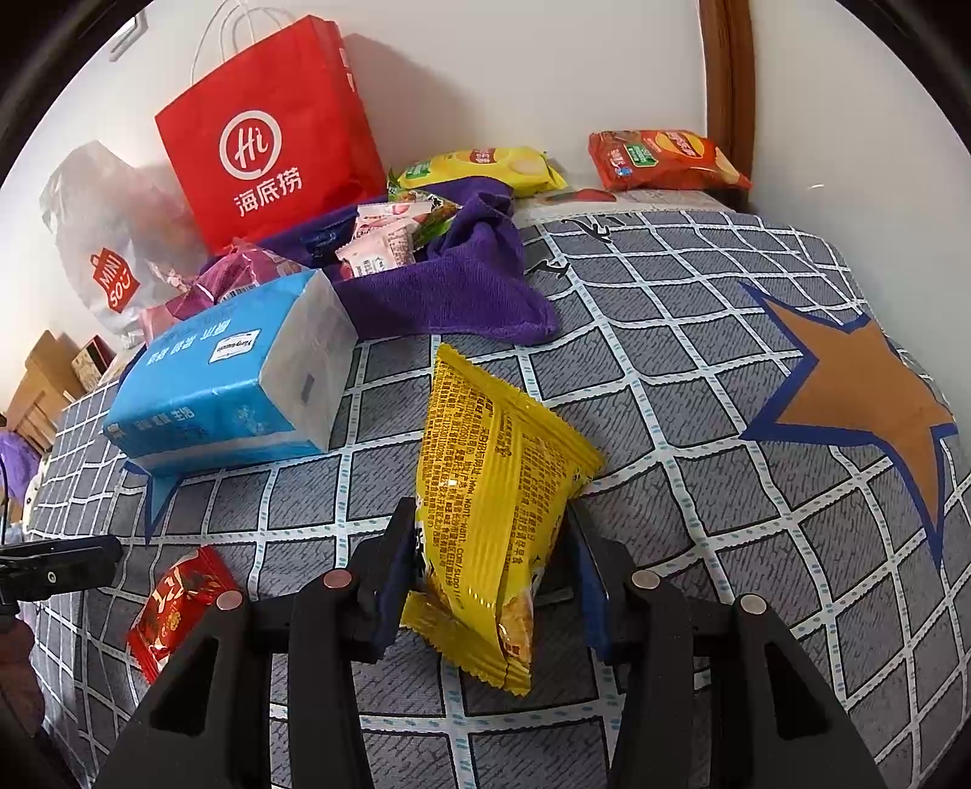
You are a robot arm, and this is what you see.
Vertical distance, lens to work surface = 4.5 in.
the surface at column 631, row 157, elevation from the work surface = 1.3 in.
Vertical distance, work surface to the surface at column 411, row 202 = 1.8 in.
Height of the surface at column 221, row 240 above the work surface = 2.7 in.
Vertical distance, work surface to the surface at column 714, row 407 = 0.0 in.
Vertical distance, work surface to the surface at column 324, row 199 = 2.3 in.
